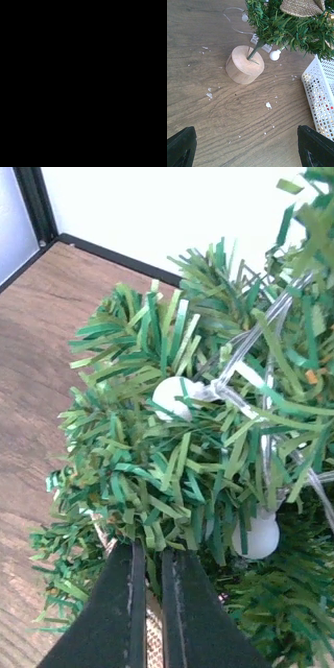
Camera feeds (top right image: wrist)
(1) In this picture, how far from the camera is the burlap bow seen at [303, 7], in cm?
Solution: 17.3
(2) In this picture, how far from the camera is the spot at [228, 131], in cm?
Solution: 29.7
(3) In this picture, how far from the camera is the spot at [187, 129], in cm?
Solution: 8.3
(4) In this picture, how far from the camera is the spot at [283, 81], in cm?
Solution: 45.3
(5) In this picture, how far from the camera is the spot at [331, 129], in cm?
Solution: 35.1
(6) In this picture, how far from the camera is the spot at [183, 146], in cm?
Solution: 7.5
